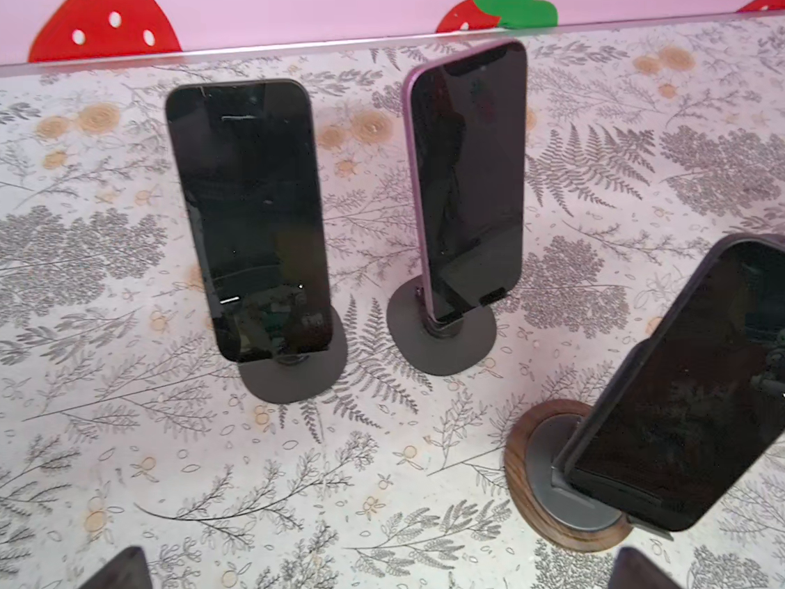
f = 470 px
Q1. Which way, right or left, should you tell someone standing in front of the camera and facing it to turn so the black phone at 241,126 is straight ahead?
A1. right

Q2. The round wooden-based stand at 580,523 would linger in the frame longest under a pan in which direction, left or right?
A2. right

